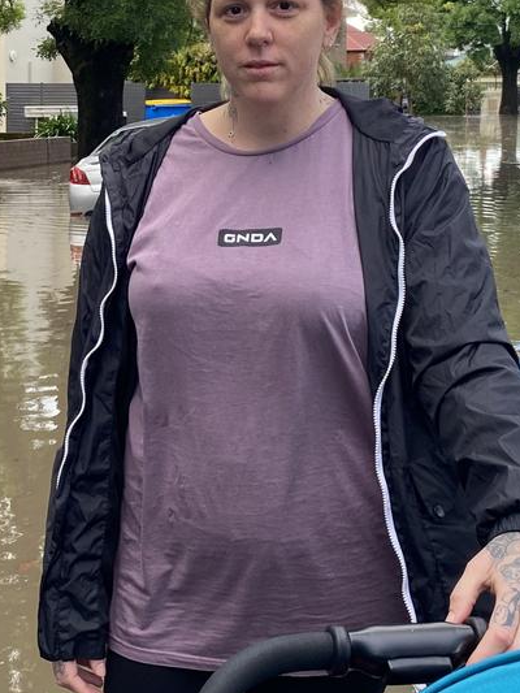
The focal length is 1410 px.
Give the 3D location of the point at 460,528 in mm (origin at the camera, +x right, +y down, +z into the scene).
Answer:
(306, 277, 2143)

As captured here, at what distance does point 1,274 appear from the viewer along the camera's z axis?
41.8ft

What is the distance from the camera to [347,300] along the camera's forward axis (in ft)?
7.08

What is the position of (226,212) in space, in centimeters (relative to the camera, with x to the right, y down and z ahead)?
(-5, -22, 227)

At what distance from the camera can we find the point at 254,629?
227 centimetres

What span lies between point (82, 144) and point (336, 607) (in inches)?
864

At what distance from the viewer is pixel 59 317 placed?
10471 millimetres

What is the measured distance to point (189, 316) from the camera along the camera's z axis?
2.21 m

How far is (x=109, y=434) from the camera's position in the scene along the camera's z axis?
7.56 ft

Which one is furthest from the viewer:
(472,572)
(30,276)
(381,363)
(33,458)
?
(30,276)

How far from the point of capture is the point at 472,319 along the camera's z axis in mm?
2091

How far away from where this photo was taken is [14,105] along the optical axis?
145 ft

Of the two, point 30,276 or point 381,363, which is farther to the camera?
point 30,276

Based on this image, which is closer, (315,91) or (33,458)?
(315,91)

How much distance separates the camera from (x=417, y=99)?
57476 millimetres

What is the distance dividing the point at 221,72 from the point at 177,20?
19231mm

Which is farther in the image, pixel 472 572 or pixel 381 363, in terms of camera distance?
pixel 381 363

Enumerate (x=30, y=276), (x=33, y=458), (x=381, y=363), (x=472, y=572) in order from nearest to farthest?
(x=472, y=572)
(x=381, y=363)
(x=33, y=458)
(x=30, y=276)

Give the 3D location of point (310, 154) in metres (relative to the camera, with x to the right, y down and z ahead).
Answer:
(0.08, -0.32, 2.32)

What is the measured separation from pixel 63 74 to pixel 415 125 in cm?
4462

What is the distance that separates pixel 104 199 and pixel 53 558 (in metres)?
0.61

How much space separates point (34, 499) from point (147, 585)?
3.94m

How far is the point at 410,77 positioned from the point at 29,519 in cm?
5338
